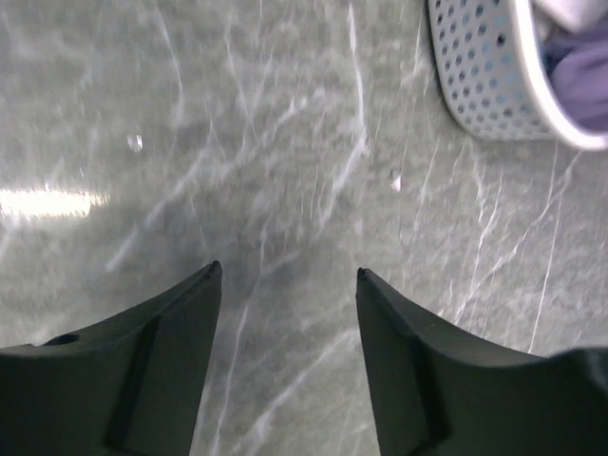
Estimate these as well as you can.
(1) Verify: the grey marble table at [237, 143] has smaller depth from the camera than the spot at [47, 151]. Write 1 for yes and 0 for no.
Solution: 0
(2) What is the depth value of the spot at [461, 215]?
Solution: 30.6cm.
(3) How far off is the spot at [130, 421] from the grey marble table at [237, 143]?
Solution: 17.0cm.
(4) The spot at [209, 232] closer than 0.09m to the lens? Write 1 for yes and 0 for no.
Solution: 0
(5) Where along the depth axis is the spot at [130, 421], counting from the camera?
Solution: 7.3cm.
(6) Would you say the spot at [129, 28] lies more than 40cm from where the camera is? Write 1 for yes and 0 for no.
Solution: 0
